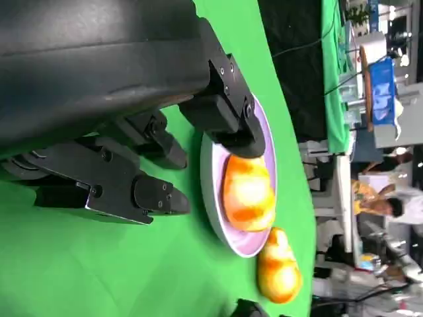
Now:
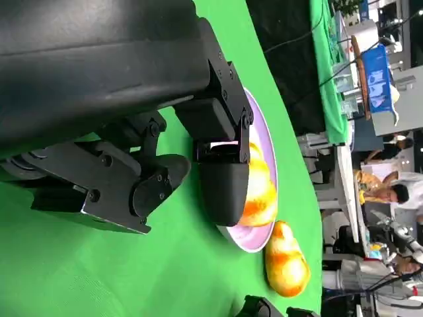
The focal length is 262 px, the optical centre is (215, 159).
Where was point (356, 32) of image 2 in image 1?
[365, 42]
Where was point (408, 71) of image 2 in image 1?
[414, 86]
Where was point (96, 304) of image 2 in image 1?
[90, 301]
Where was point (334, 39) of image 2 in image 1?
[342, 48]
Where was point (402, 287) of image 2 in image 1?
[390, 300]
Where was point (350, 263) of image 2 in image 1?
[340, 272]
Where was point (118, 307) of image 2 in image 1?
[111, 304]
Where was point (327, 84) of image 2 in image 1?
[332, 93]
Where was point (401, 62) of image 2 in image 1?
[407, 76]
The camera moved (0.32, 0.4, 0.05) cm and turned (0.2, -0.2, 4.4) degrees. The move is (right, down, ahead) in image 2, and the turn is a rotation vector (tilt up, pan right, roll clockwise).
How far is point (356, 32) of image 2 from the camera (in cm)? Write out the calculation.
In image 1: (365, 42)
Lens distortion: small
With the camera's turn undone = (365, 42) rotated by (-0.2, 0.2, -4.4) degrees = (357, 32)
Shift in x = 357 - 356 = 1 px, too small to triangulate
Depth ≈ 185.6 cm
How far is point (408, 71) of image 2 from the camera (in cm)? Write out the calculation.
In image 1: (414, 86)
Lens distortion: small
With the camera's turn undone = (414, 86) rotated by (-0.2, 0.2, -4.4) degrees = (409, 72)
Shift in x = 409 - 408 = 1 px, too small to triangulate
Depth ≈ 140.5 cm
